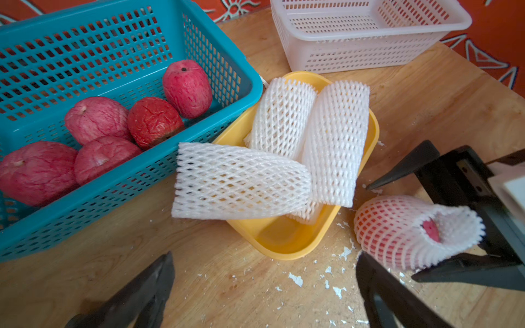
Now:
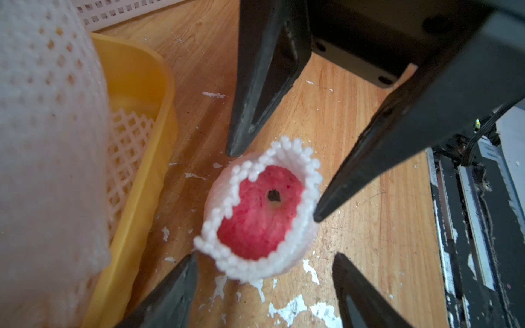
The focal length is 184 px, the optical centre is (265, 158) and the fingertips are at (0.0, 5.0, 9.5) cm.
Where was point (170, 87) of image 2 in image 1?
[377, 134]
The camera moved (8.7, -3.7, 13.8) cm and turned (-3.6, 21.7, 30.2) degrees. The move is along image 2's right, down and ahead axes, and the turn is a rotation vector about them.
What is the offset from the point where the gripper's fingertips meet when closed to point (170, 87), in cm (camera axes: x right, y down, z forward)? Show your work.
Match in image 1: (377, 134)
Lens distortion: small
Corrected for the turn = (377, 134) rotated by (3.6, -21.7, -30.2) degrees = (274, 95)
Disparity in x = 274 - 170 = 104 px
Pixels from centre = 274 - 265 = 9 px
Depth = (focal length × move right - pixels from centre × move ahead) / disparity = (184 × 8.7 - 9 × 13.8) / 104 = (1600.8 - 124.2) / 104 = 1476.6 / 104 = 14.2 cm
Right of the camera ≈ -7.3 cm
Down from the camera ≈ -5.2 cm
Offset = (right, down, depth) - fingertips = (-7.3, -5.2, 14.2) - (0.0, 5.0, 9.5) = (-7.3, -10.2, 4.7) cm
Is that point where the fingertips would close? no
